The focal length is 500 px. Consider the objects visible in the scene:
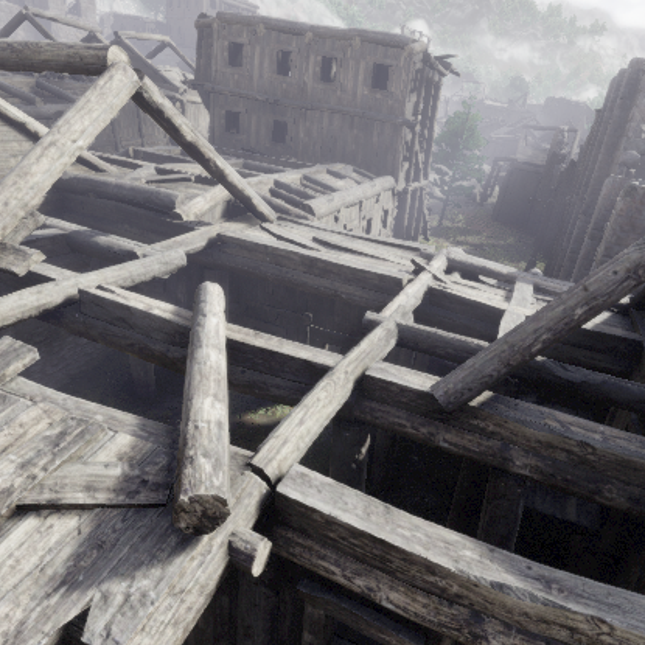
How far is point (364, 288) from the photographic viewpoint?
10.5 metres

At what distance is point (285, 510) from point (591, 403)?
1027cm

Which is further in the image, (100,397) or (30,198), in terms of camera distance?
(100,397)

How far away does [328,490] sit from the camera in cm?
449

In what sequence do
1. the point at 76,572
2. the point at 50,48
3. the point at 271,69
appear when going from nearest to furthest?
the point at 76,572
the point at 50,48
the point at 271,69

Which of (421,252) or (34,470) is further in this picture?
(421,252)

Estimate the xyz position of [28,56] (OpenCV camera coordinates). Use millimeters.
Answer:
(-4731, -4276, 9375)

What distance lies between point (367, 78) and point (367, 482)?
1759 centimetres

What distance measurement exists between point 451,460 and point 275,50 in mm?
19555

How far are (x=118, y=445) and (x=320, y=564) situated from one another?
2.24 metres

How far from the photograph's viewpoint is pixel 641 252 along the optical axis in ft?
18.0

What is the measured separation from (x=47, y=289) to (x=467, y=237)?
3506cm

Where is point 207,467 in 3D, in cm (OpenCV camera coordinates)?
(-93, 120, 410)

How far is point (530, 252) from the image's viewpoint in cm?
3713

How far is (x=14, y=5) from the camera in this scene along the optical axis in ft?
188

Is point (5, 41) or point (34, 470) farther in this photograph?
point (5, 41)

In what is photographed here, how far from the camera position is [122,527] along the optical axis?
4.15 metres

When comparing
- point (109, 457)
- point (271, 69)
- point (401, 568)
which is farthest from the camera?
point (271, 69)

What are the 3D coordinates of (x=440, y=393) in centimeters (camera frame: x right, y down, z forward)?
(146, 88, 591)

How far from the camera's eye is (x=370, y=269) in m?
10.4

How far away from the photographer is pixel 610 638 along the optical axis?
342 centimetres

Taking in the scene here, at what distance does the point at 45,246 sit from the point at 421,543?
363 inches

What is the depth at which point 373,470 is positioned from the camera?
1216cm
